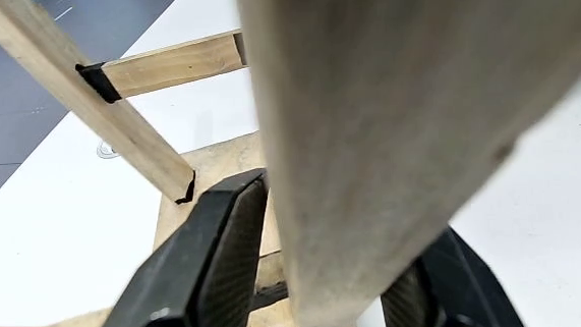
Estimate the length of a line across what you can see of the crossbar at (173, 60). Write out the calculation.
Physical size ≈ 2.3 cm
Opposite edges: (170, 46), (179, 84)
Apparent size = sqrt((179 - 170)^2 + (84 - 46)^2) = 39 px
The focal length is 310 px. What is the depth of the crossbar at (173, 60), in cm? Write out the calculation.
Distance = focal length * physical size / apparent size = 310 * 2.3 / 39 = 18.3 cm
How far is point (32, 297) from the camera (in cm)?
27.1
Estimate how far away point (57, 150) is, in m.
0.415
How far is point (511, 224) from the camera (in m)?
0.237
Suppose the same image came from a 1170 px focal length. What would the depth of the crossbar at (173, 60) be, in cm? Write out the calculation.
Distance = focal length * physical size / apparent size = 1170 * 2.3 / 39 = 69.0 cm
